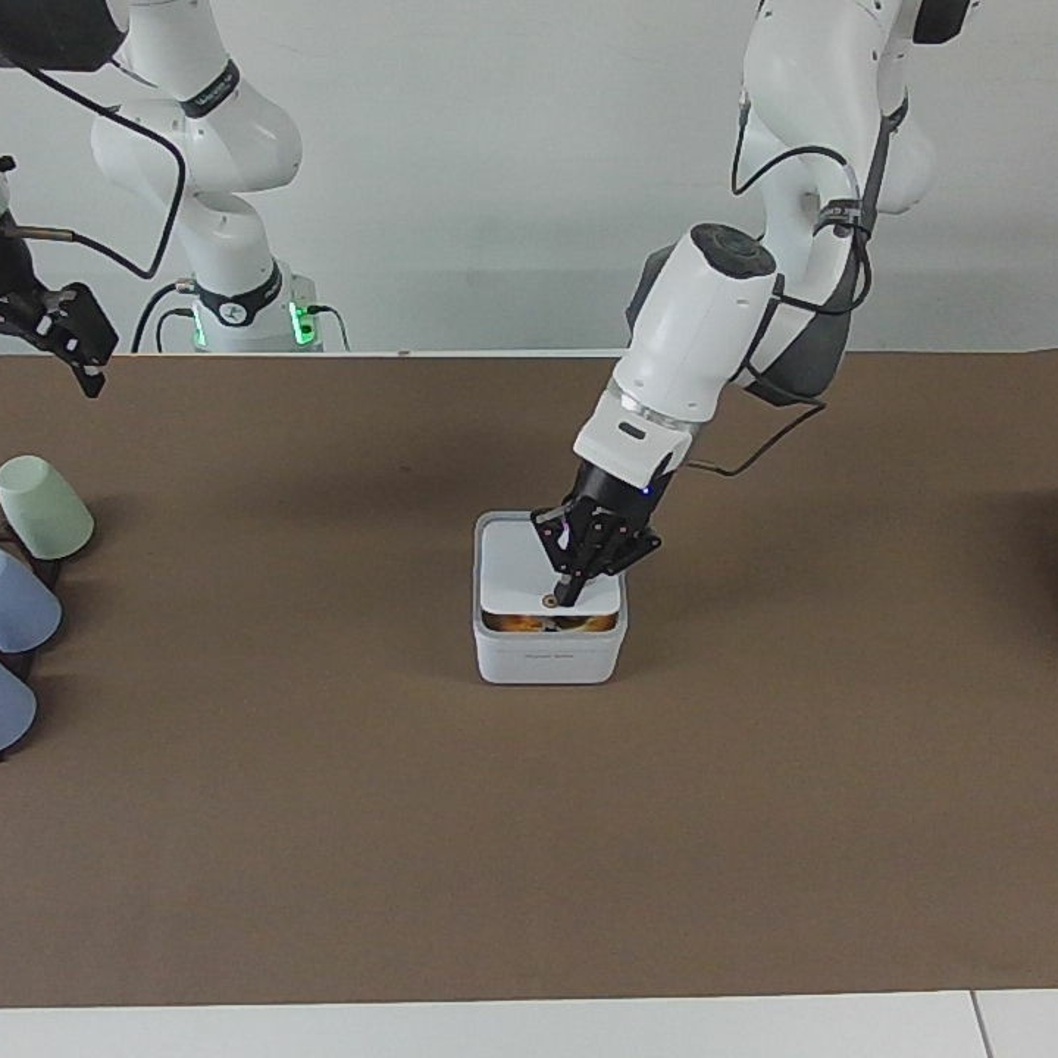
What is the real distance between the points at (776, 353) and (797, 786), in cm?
43.6
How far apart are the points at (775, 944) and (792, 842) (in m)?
0.096
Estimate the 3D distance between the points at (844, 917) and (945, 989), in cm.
9.7
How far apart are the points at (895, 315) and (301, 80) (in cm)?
135.5
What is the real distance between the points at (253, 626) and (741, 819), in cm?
54.9
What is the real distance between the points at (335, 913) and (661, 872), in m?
0.302
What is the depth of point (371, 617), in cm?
99.6
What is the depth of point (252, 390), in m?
1.203
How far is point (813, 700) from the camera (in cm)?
95.0
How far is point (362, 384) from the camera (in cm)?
121.1
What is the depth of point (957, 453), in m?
1.147
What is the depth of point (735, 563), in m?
1.051
